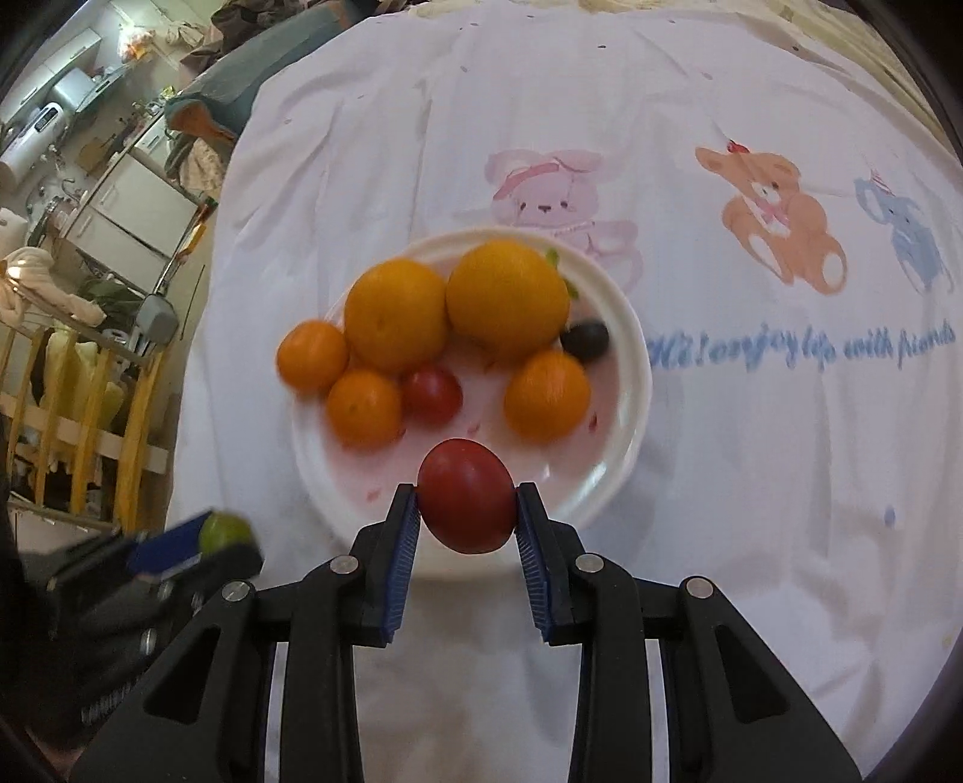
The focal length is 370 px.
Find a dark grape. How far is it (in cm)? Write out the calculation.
Position in the image: (585, 341)
Edge pixels: (573, 324), (601, 358)
Size in the image = sqrt((601 - 573)^2 + (358 - 324)^2) = 44 px
Physical size ≈ 2.1 cm
Depth = focal length * physical size / size in the image = 370 * 2.1 / 44 = 17.7 cm
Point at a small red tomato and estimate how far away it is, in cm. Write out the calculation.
Position in the image: (432, 395)
Edge pixels: (433, 365), (433, 426)
Size in the image = 426 - 365 = 61 px
Physical size ≈ 3.2 cm
Depth = focal length * physical size / size in the image = 370 * 3.2 / 61 = 19.4 cm
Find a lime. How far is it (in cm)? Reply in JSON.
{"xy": [224, 532], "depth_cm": 13.2}
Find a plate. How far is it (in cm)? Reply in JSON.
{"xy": [626, 458], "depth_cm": 14.5}
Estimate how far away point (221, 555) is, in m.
0.12
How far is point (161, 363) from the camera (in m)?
1.05
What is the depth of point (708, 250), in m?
0.17
